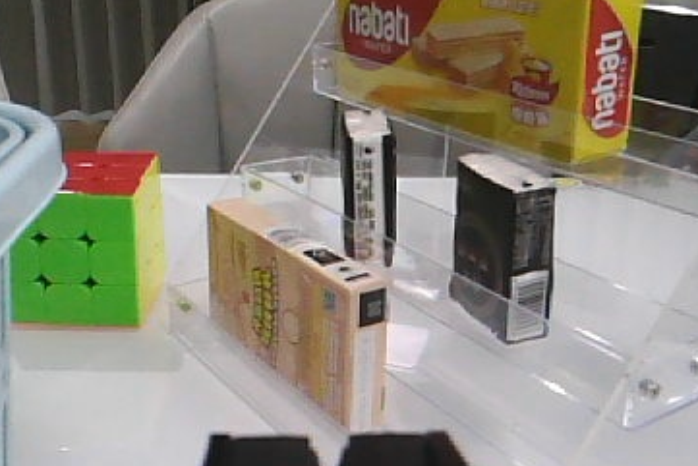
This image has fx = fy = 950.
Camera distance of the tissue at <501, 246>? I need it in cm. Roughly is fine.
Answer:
around 41 centimeters
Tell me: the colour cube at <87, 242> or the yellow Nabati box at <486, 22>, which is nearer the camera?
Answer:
the yellow Nabati box
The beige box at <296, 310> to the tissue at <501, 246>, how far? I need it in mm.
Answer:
around 132 millimeters
